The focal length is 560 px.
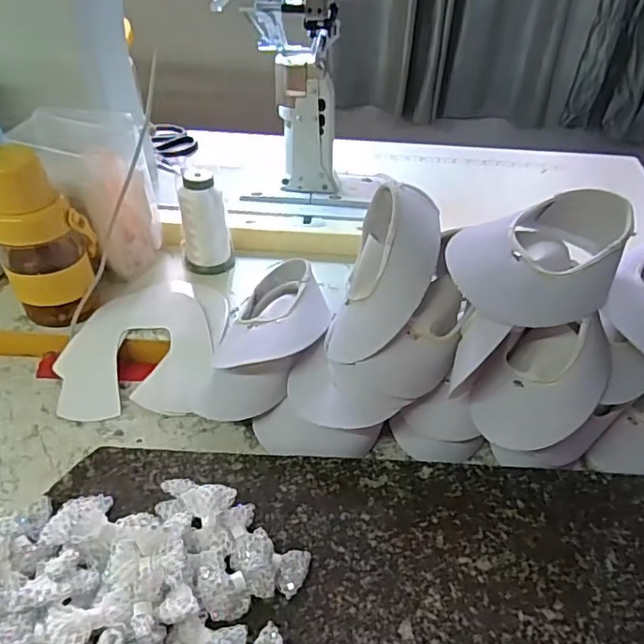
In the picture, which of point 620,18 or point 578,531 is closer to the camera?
point 578,531

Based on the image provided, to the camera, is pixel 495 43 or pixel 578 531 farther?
pixel 495 43

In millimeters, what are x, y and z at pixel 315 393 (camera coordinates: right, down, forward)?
(-5, 67, 510)

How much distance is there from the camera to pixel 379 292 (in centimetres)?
47.6

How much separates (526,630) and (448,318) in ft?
0.84

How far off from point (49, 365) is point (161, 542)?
30.1 cm

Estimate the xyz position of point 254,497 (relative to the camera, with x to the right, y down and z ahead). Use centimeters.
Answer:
(-5.8, 15.3, 47.8)

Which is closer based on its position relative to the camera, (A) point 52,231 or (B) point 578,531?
(B) point 578,531

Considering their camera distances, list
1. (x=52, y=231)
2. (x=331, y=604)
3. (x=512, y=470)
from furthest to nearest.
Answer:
(x=52, y=231), (x=512, y=470), (x=331, y=604)

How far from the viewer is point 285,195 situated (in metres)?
0.83

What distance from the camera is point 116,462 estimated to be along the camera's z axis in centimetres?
50.7

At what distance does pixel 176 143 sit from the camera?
1.00 metres

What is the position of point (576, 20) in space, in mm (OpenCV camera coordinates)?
(841, -979, 1879)

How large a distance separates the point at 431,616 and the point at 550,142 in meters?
2.04

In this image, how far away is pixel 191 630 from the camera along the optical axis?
0.39 metres

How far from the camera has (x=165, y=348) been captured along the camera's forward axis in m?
0.62

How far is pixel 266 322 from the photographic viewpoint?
53.9 cm

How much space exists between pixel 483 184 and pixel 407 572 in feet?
2.23

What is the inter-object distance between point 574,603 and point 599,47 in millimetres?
1997

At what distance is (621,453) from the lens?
50.7 cm

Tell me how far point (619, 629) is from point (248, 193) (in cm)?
68.7

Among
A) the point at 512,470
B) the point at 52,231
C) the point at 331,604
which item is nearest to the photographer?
the point at 331,604

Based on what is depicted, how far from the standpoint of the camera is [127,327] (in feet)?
2.07
